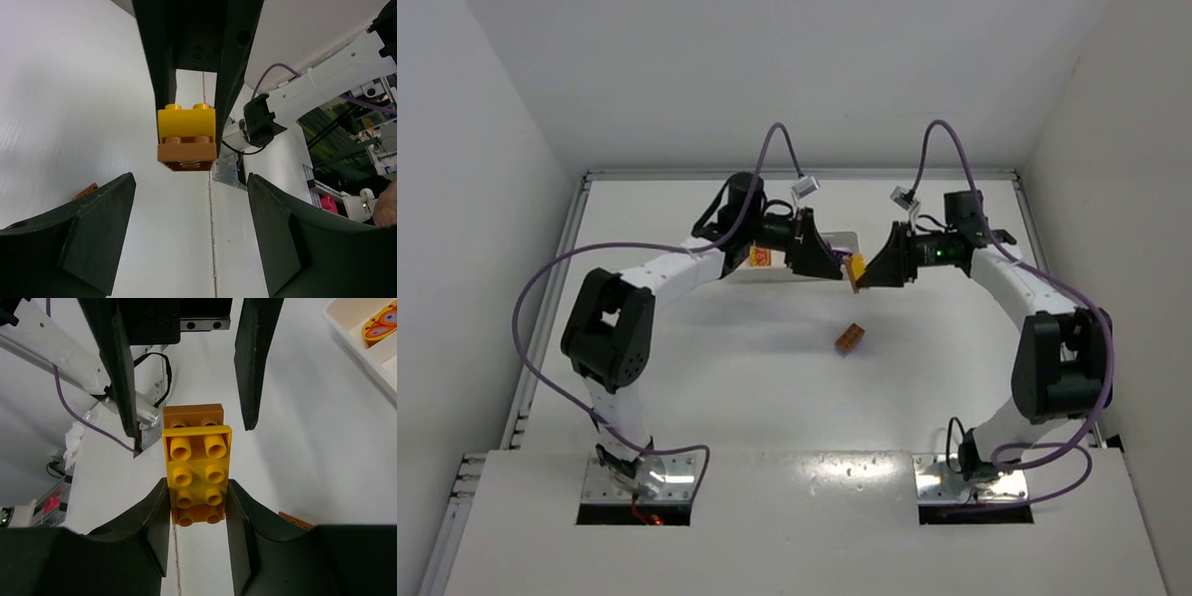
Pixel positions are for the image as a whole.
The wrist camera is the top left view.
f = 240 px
Is the pointing axis of your fingers within 2 inches of the yellow brick at pixel (186, 122)? yes
how far forward must the claw go to be level with the yellow brick at pixel (186, 122) approx. 0.7 inches
